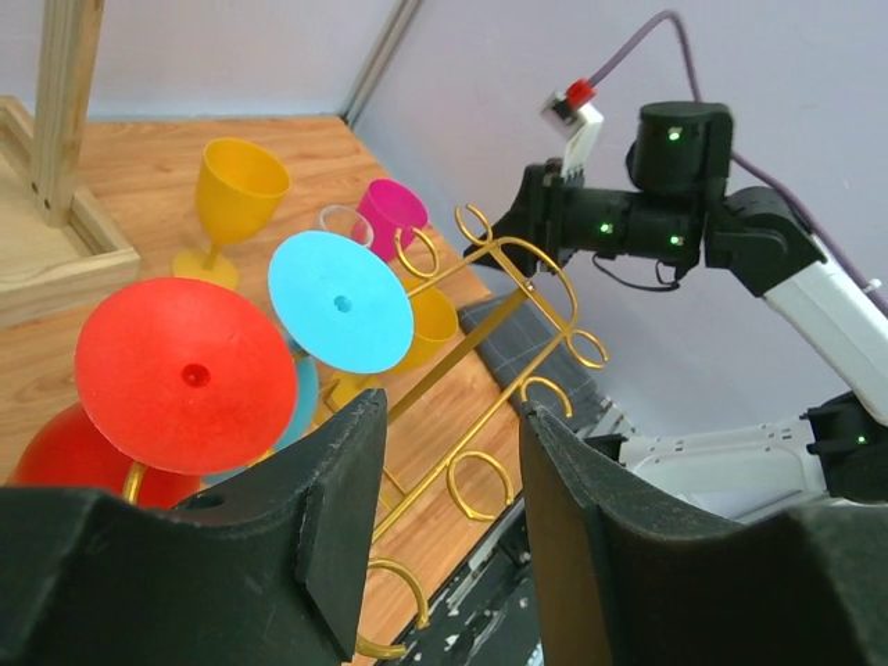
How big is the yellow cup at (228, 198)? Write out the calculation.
Physical size ≈ 10.5 cm
Opposite edges: (207, 232), (260, 147)
Apparent size = √((260 − 207)² + (232 − 147)²) = 100 px
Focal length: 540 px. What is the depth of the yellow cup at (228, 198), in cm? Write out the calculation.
Depth = focal length × physical size ÷ apparent size = 540 × 10.5 ÷ 100 = 56.7 cm
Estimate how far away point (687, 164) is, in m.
0.41
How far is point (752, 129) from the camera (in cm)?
70.9
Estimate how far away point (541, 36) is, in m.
0.82
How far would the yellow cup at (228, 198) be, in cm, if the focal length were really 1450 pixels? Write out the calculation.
Depth = focal length × physical size ÷ apparent size = 1450 × 10.5 ÷ 100 = 152.2 cm
